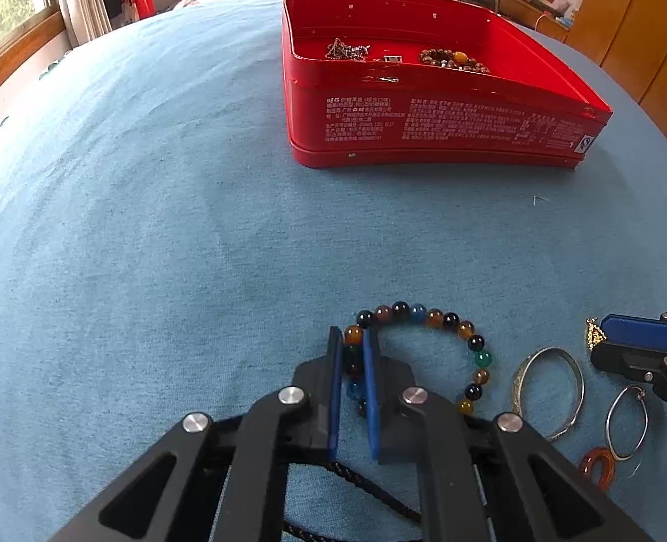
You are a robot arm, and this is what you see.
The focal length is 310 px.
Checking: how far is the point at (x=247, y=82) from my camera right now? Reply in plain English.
Somewhere near 8.5 inches.
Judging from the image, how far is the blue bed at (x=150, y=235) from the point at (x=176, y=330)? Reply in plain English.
Estimated: 2.3 inches.
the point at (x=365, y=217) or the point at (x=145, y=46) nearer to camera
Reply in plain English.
The closer one is the point at (x=365, y=217).
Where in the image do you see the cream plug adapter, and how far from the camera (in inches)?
No cream plug adapter in view, so I can't say.
